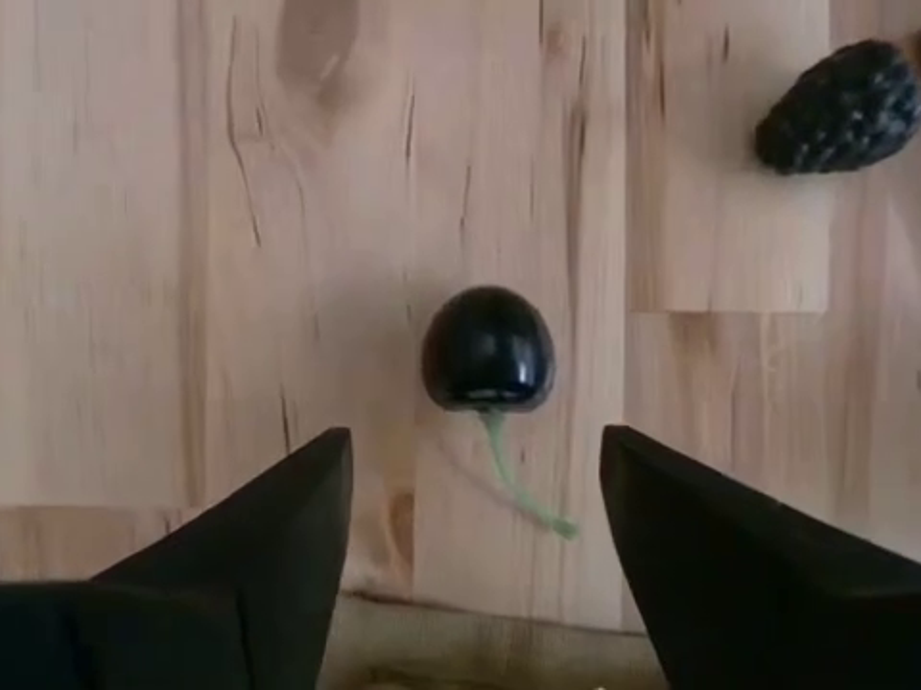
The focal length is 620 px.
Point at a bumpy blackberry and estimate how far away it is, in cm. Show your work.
Location: (839, 108)
Endpoints: (806, 69), (870, 165)
Size in pixels = sqrt((870 - 806)^2 + (165 - 69)^2) = 115 px
Physical size: about 2.2 cm
Distance = focal length * physical size / size in pixels = 620 * 2.2 / 115 = 11.9 cm
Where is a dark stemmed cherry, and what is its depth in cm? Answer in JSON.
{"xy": [486, 349], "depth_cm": 11.2}
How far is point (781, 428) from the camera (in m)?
0.13
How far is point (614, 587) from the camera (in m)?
0.13
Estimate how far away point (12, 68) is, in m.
0.12
